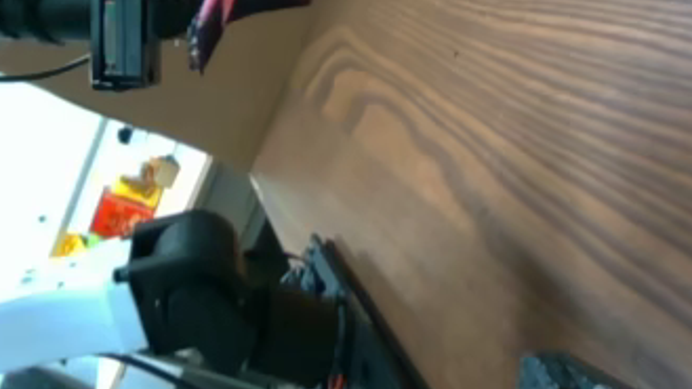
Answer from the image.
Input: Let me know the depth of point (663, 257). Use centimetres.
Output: It's roughly 29.3 centimetres from the lens.
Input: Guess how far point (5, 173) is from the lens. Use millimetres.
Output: I'd estimate 2285 millimetres.
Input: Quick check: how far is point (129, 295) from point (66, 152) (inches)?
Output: They're about 83.9 inches apart.
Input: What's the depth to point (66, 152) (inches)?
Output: That's 90.9 inches.
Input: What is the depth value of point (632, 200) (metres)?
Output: I'd estimate 0.316 metres.
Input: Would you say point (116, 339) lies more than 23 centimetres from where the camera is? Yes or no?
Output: Yes
